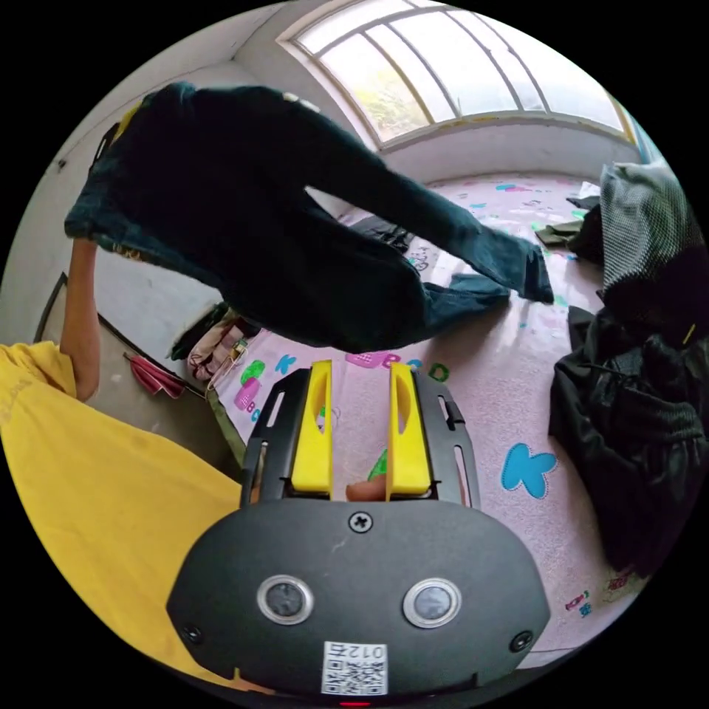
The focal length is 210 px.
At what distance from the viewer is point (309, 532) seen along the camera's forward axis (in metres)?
0.040
